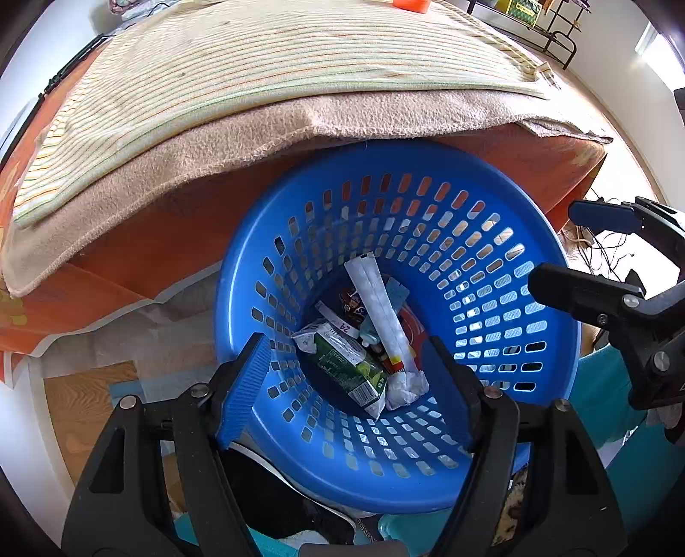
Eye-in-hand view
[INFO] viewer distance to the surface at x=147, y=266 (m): 0.173
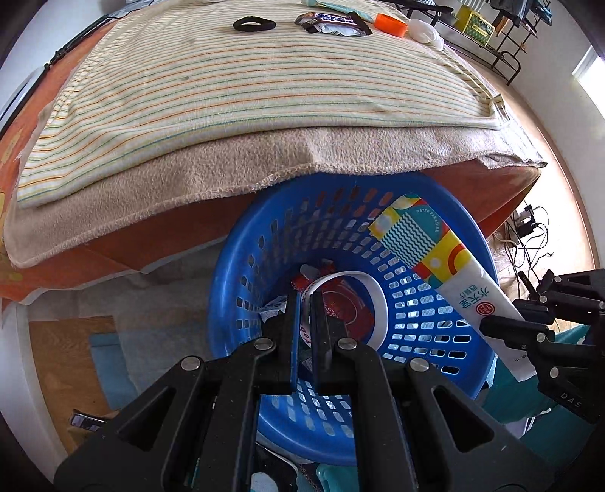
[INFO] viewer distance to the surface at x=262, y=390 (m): 0.063
